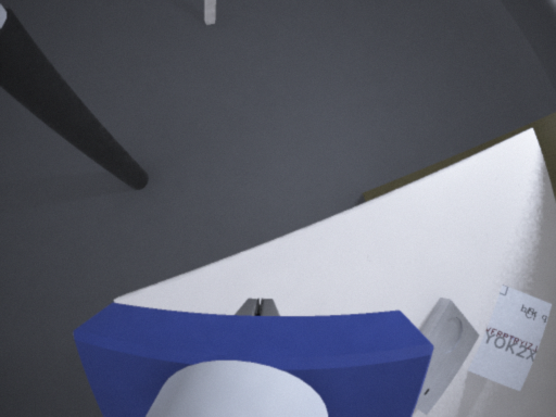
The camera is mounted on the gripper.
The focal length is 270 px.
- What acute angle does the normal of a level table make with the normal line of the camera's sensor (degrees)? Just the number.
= 14
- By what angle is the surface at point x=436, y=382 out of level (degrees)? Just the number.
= 0
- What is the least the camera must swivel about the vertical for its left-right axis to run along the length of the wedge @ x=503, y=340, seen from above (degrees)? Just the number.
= 59
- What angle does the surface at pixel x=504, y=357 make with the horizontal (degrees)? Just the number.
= 43
